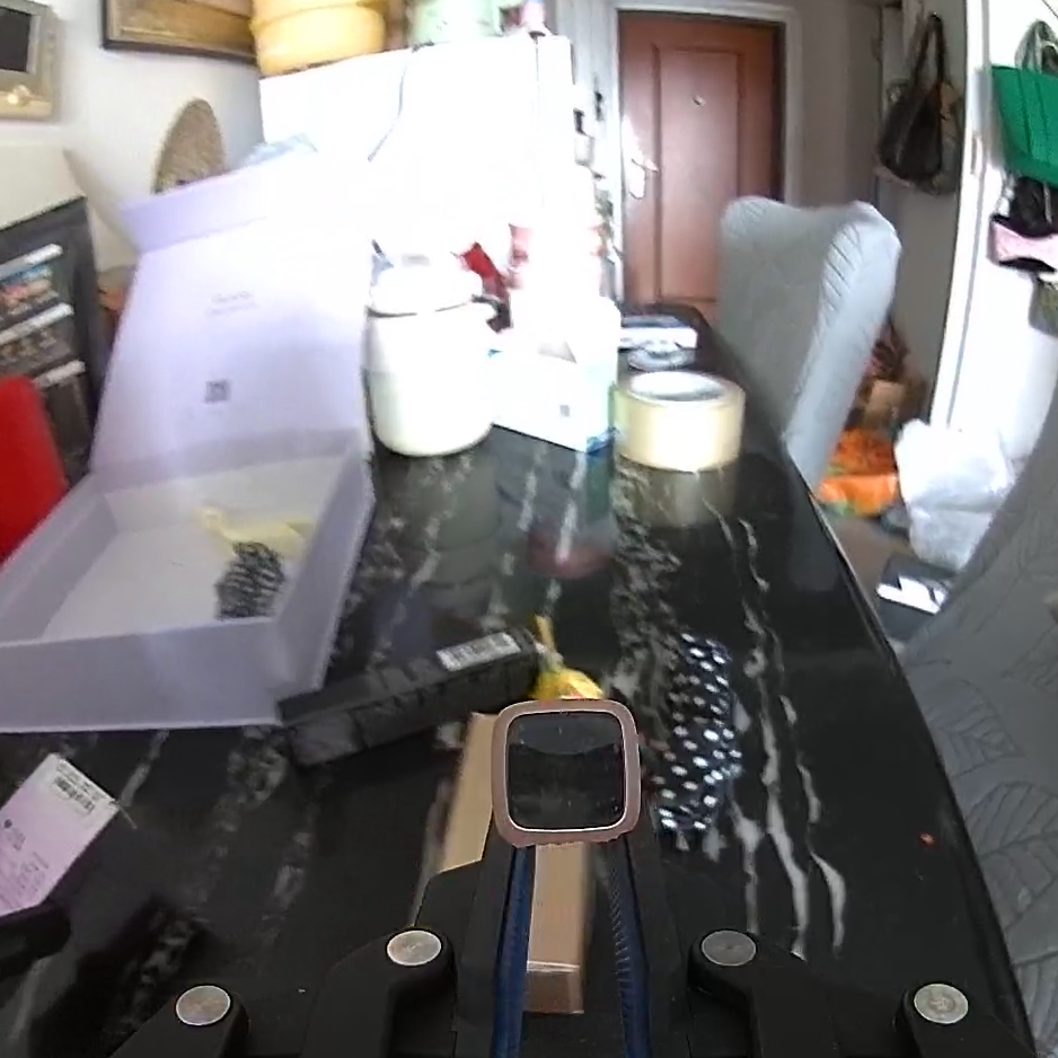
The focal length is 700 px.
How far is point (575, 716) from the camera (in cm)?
10.7
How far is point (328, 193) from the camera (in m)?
0.466
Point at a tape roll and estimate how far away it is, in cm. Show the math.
Pixel: (675, 421)
Edges: (616, 420), (741, 420)
Apparent span = 741 - 616 = 125 px
True span ≈ 9.6 cm
Depth = focal length * true span / apparent span = 700 * 9.6 / 125 = 53.8 cm
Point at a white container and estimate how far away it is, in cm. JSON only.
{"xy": [430, 340], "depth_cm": 47.5}
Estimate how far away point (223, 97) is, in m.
0.806
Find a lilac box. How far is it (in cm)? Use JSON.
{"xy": [236, 386], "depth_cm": 44.3}
